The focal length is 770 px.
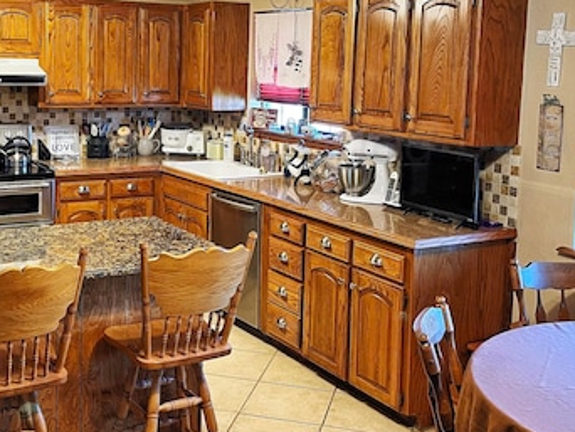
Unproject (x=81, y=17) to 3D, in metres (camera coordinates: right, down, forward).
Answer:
(-1.54, -1.48, 5.58)

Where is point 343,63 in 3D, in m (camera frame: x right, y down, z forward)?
(0.32, -0.88, 4.42)

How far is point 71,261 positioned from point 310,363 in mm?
1926

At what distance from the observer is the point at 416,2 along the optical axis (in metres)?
3.89

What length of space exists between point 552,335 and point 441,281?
2.93ft

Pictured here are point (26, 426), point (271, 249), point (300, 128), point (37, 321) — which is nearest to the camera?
point (37, 321)

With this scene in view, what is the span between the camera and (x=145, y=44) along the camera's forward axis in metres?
5.92

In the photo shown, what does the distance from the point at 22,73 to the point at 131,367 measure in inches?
117

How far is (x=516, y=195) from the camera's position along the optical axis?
390 cm

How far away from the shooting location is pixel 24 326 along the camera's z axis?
2.41 m

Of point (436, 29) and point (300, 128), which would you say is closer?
point (436, 29)

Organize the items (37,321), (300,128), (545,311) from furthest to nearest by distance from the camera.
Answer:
(300,128) → (545,311) → (37,321)

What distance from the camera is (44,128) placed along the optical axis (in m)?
5.85

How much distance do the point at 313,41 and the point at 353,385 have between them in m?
2.01

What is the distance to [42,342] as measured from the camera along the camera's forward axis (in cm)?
257

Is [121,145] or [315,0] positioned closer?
[315,0]

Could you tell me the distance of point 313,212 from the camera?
4168 millimetres

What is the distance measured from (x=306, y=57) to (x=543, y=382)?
322 cm

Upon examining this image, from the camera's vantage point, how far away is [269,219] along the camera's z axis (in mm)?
4543

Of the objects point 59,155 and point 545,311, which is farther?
point 59,155

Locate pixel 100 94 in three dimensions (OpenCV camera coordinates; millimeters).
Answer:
(-1441, -928, 5790)

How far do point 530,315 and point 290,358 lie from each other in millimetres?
1376

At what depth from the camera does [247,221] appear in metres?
4.70
